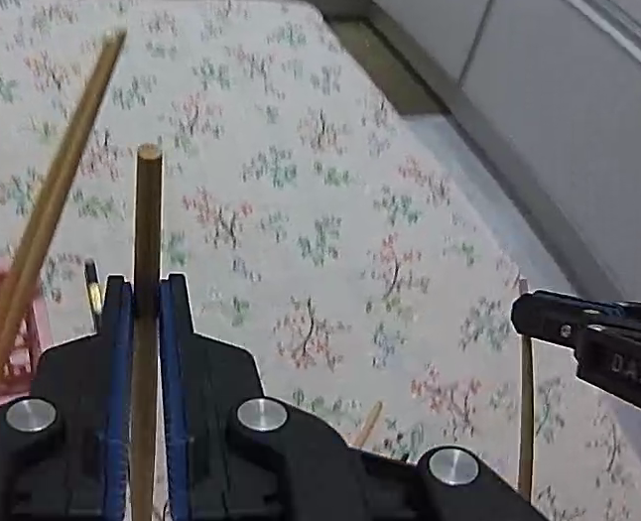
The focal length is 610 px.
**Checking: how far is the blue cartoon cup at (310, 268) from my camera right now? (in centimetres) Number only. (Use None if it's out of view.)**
None

